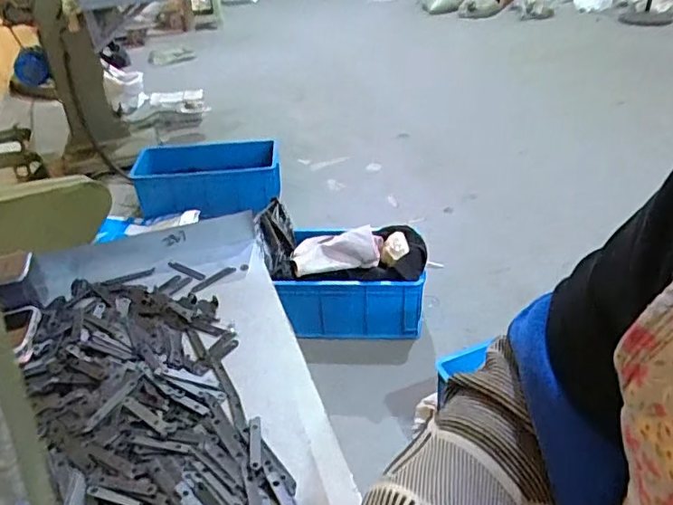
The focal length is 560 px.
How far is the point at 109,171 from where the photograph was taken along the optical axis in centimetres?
265.8

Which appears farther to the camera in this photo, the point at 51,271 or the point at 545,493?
the point at 51,271

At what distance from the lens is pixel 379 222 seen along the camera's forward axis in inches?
94.47

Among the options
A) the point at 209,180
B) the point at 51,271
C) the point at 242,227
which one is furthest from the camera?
the point at 209,180

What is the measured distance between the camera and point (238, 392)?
46.7cm

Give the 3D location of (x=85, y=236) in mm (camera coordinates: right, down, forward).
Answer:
(-692, -44, 1543)

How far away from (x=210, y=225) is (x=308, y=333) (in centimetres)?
104.9

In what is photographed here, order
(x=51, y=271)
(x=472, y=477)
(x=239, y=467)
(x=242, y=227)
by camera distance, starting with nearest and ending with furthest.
(x=472, y=477) < (x=239, y=467) < (x=51, y=271) < (x=242, y=227)

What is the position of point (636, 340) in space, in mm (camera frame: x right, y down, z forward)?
(113, 33, 211)

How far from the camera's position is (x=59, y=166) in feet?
8.67

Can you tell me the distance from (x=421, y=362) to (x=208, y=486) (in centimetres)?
129.1

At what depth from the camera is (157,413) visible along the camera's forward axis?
0.44m

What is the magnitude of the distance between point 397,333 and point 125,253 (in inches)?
44.55

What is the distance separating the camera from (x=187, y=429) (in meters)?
0.43

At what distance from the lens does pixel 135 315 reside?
0.55m

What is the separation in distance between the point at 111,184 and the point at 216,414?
2467 millimetres

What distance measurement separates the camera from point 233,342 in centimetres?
51.8

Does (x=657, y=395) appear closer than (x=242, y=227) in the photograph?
Yes

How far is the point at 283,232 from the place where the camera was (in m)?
1.81

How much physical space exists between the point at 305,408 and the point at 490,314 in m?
1.43

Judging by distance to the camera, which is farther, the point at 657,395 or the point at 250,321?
the point at 250,321

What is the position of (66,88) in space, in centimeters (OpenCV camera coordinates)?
(-118.5, -72.0, 245.7)

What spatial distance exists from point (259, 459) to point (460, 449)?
16.1cm
